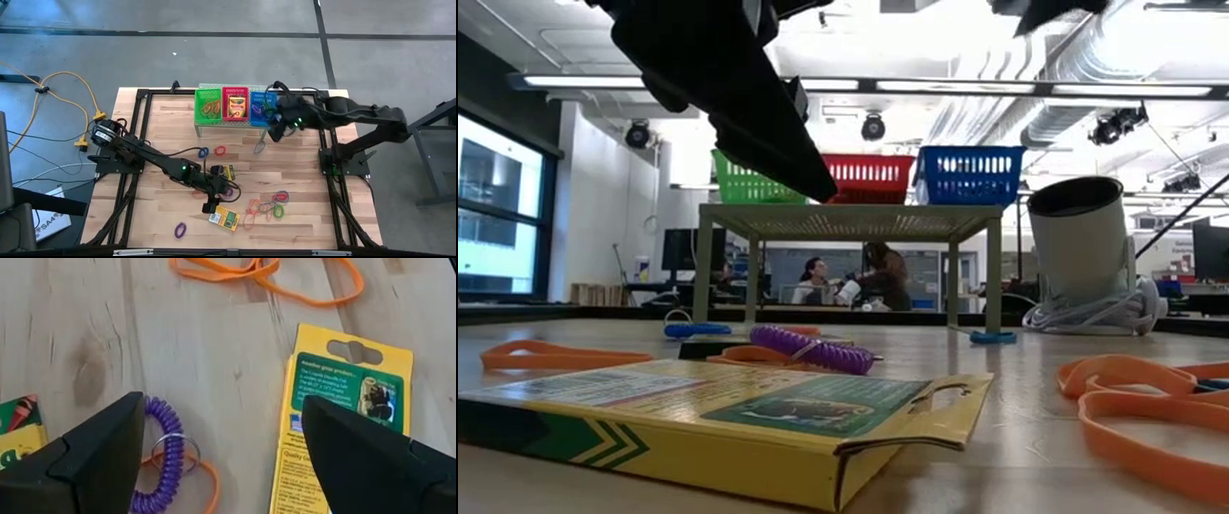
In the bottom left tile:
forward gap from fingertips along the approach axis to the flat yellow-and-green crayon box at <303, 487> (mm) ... 47
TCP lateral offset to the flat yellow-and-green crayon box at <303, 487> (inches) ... right by 1.8
